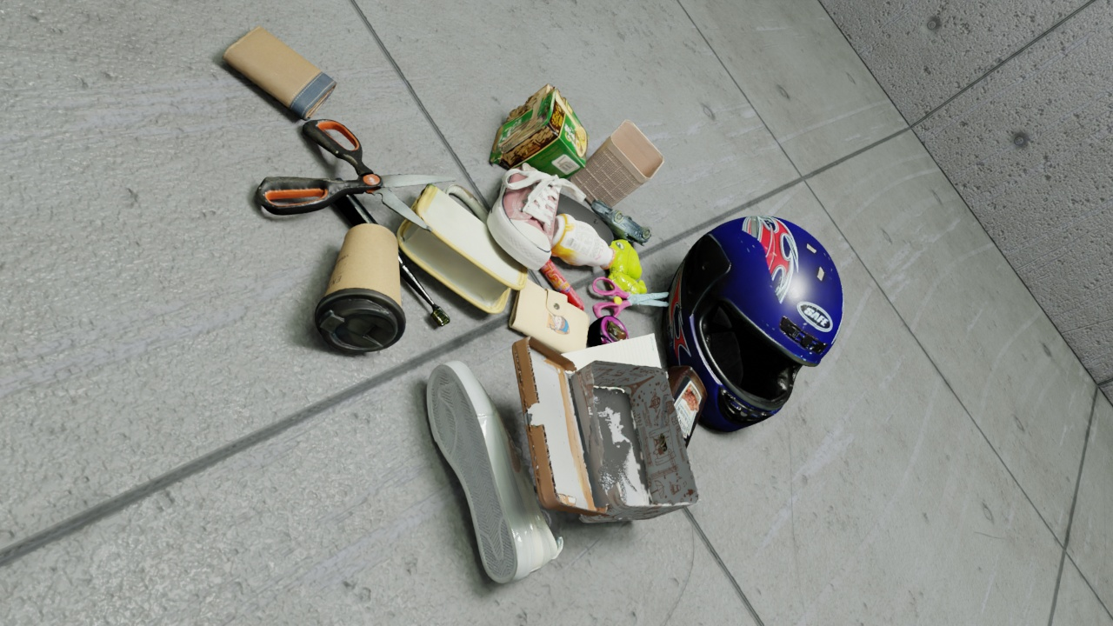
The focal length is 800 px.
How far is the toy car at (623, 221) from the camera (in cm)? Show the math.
Opposite edges: (589, 203), (650, 237)
True size across the view ≈ 10.7 cm
Size in the image = √((650 - 589)² + (237 - 203)²) = 70 px
Distance from the camera = focal length · true size / size in the image = 800 · 10.7 / 70 = 122.3 cm
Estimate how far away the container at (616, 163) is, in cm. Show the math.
Opposite edges: (647, 137), (588, 198)
True size across the view ≈ 13.3 cm
Size in the image = √((647 - 588)² + (198 - 137)²) = 85 px
Distance from the camera = focal length · true size / size in the image = 800 · 13.3 / 85 = 125.2 cm
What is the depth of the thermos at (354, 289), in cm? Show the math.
Opposite edges: (360, 224), (360, 354)
True size across the view ≈ 14.0 cm
Size in the image = 354 - 224 = 130 px
Distance from the camera = focal length · true size / size in the image = 800 · 14.0 / 130 = 86.2 cm
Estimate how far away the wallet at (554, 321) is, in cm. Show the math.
Opposite edges: (515, 302), (586, 337)
True size across the view ≈ 10.6 cm
Size in the image = √((586 - 515)² + (337 - 302)²) = 79 px
Distance from the camera = focal length · true size / size in the image = 800 · 10.6 / 79 = 107.3 cm
